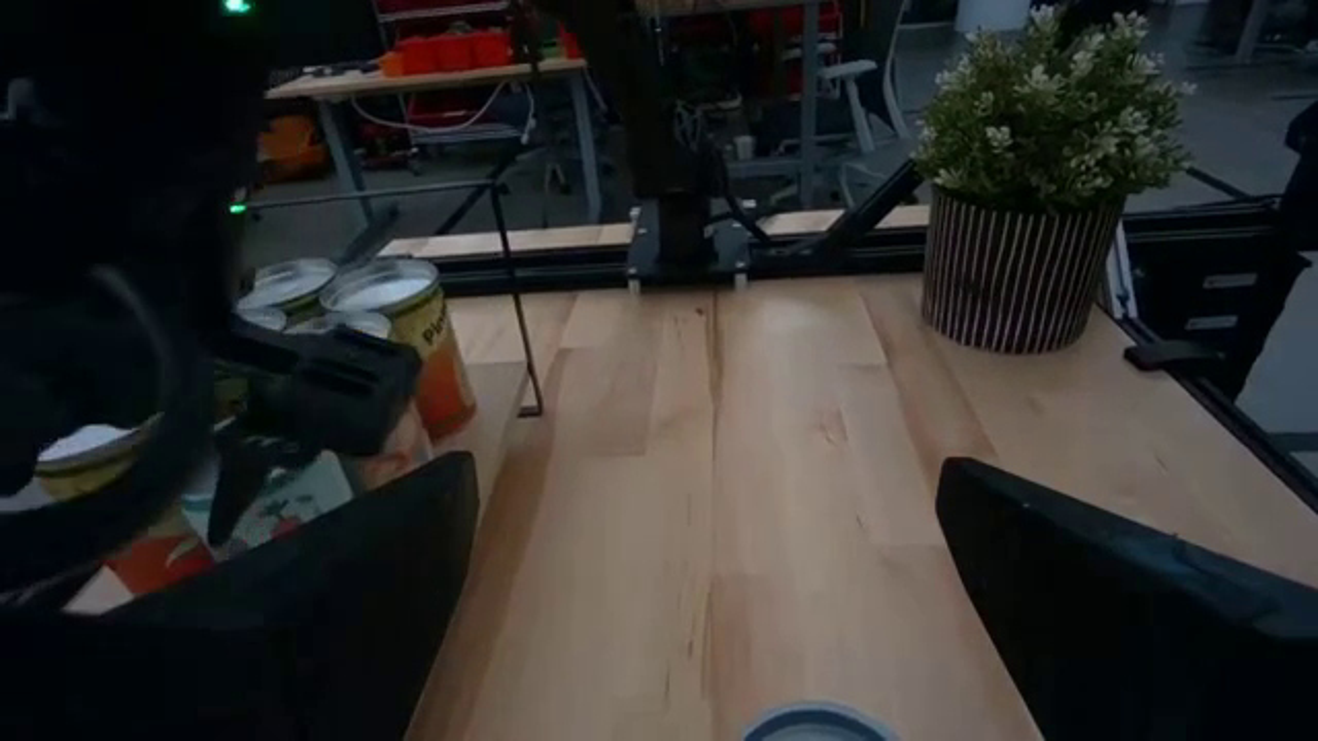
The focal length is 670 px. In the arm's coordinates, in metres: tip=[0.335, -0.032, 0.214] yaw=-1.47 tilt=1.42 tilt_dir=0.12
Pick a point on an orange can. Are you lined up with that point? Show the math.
Orange can: pixel (392, 287)
Going straight down, the gripper lands: below the image
Gap right in the image: about -0.170 m
Gap up in the image: about 0.265 m
Image right, in the arm's axes = (cos(yaw), sin(yaw)) = (cos(-1.47), sin(-1.47)) = (0.101, -0.995)
Image up, in the arm's axes = (-sin(yaw), cos(yaw)) = (0.995, 0.101)
Move = gap right * image right + gap up * image up = -0.170 * (0.101, -0.995) + 0.265 * (0.995, 0.101) = (0.247, 0.196) m
New position = tip + move = (0.335, -0.032) + (0.247, 0.196) = (0.582, 0.164) m
Distance to move = sqrt(0.247^2 + 0.196^2) = 0.315 m
Lined up (within 0.02 m)? 0.315 >= 0.02, so no
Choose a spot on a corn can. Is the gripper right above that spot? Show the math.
Corn can: pixel (85, 462)
Going straight down, the gripper lands: below the image
Gap right in the image: about -0.256 m
Gap up in the image: about 0.132 m
Image right, in the arm's axes = (cos(yaw), sin(yaw)) = (cos(-1.47), sin(-1.47)) = (0.101, -0.995)
Image up, in the arm's axes = (-sin(yaw), cos(yaw)) = (0.995, 0.101)
Move = gap right * image right + gap up * image up = -0.256 * (0.101, -0.995) + 0.132 * (0.995, 0.101) = (0.105, 0.268) m
New position = tip + move = (0.335, -0.032) + (0.105, 0.268) = (0.440, 0.236) m
Distance to move = sqrt(0.105^2 + 0.268^2) = 0.288 m
Lined up (within 0.02 m)? 0.288 >= 0.02, so no
